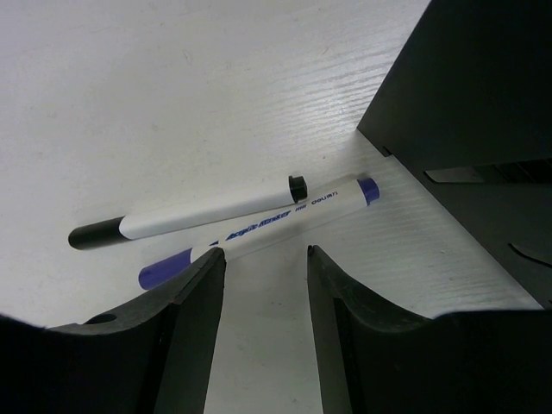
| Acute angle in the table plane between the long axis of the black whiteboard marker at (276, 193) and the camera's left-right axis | 13° |
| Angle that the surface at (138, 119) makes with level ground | 0° |
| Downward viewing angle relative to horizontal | 81° |
